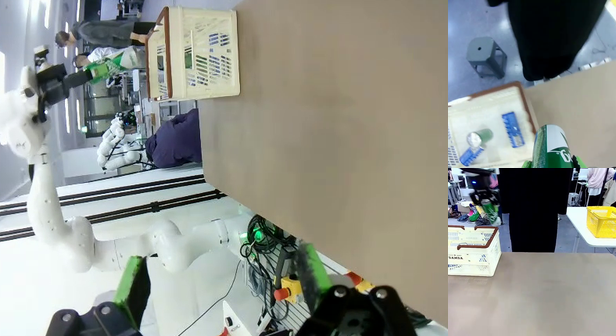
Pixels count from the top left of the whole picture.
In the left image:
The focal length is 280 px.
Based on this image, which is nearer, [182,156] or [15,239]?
[15,239]

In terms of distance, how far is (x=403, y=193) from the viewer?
0.35 metres

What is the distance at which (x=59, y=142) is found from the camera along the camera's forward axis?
16.861ft

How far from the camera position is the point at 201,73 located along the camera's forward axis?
28.39 inches

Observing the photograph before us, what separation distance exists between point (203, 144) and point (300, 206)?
2.006ft

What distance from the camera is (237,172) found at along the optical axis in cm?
86.9

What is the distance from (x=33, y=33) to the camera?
339.3cm

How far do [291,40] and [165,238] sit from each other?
0.73 m

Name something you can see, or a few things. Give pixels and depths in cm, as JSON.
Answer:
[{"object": "basket", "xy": [198, 52], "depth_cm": 70.7}]

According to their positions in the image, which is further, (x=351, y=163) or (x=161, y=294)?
(x=161, y=294)

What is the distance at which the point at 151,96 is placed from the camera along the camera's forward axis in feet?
3.18

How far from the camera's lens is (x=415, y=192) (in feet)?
1.09

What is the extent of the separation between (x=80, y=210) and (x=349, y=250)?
151.5cm

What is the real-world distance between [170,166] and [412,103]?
2.07 meters

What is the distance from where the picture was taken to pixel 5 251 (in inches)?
51.33

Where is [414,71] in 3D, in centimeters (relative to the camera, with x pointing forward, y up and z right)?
(30.6, 13.4, 25.8)

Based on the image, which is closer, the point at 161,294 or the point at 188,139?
the point at 161,294

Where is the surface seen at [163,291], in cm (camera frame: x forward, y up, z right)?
(161.4, -77.0, -38.2)
